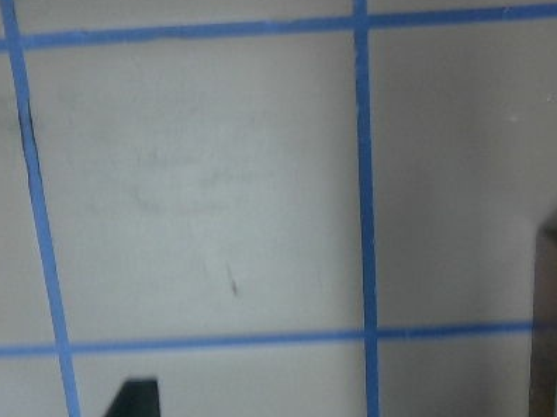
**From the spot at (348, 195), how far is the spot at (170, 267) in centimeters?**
14.2 cm

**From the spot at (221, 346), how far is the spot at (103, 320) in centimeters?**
9.2 cm

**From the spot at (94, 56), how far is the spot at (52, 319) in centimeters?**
20.0 cm

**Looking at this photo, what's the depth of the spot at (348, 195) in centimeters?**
47.2 cm from the camera.

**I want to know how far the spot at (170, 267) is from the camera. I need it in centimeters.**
Depth: 49.0 cm.

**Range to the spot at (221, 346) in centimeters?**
It's about 50.1 cm away.

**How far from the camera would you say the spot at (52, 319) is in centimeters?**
Approximately 50.2 cm.

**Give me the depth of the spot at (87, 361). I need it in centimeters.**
I'd say 50.9 cm.

